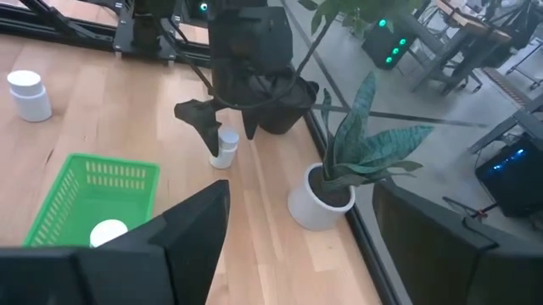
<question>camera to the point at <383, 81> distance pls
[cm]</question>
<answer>338.4</answer>
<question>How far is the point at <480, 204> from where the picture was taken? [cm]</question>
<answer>236.0</answer>
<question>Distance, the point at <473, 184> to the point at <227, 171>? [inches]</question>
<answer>112.0</answer>
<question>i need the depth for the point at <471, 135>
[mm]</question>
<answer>3201</answer>
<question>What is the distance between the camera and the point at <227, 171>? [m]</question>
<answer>0.505</answer>
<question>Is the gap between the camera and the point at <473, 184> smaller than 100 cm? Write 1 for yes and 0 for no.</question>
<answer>0</answer>
